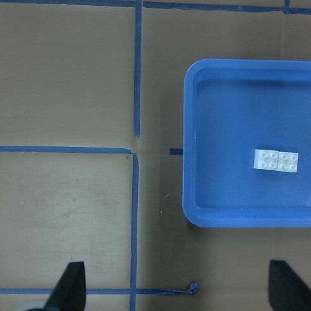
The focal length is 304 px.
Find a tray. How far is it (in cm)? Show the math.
Position in the image: (192, 129)
Opposite edges: (271, 60), (271, 227)
Span in the image = 227 - 60 = 167 px
True span ≈ 25.9 cm
Distance from the camera = focal length × true span / span in the image = 304 × 25.9 / 167 = 47.1 cm
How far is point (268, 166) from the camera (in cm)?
50.3
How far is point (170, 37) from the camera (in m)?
0.476
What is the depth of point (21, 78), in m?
0.475
